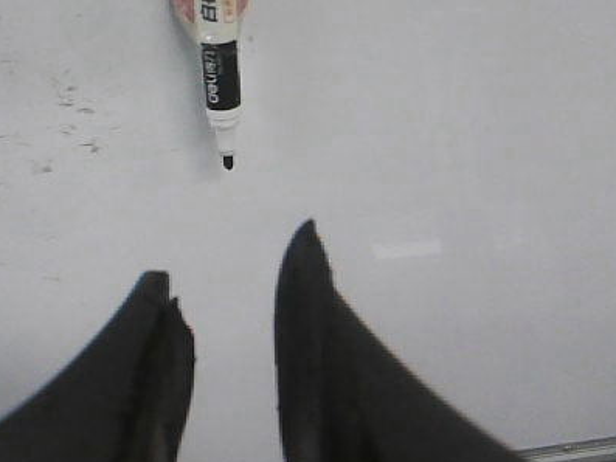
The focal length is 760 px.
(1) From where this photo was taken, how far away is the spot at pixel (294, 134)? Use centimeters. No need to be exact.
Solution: 33
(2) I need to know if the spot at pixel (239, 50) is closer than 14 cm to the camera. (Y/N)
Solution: N
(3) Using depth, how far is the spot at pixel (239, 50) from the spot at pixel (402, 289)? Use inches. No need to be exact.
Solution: 6
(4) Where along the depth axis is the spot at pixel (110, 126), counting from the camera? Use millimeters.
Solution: 312
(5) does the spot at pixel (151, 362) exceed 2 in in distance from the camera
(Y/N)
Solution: Y
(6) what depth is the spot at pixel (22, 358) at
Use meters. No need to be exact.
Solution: 0.37
